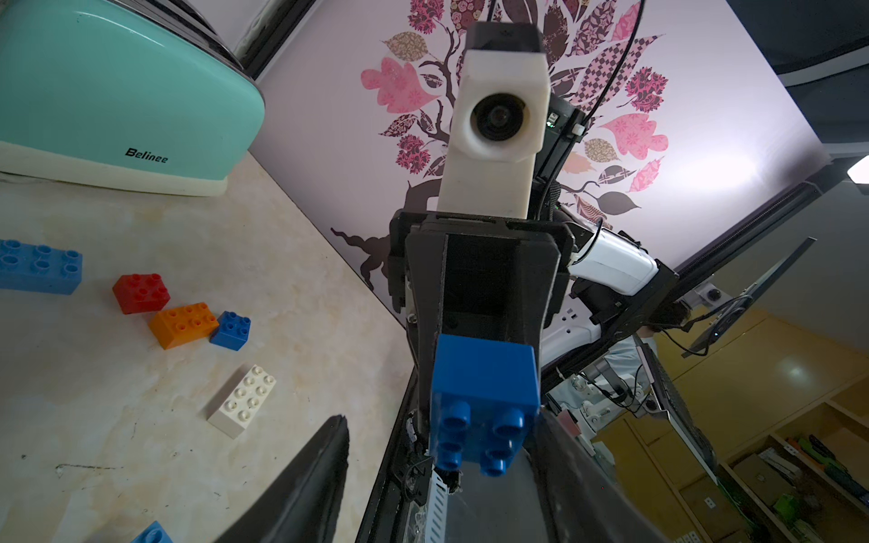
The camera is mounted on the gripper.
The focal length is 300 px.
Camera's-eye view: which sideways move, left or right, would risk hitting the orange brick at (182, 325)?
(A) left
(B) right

A

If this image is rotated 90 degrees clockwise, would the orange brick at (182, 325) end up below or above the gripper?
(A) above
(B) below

A

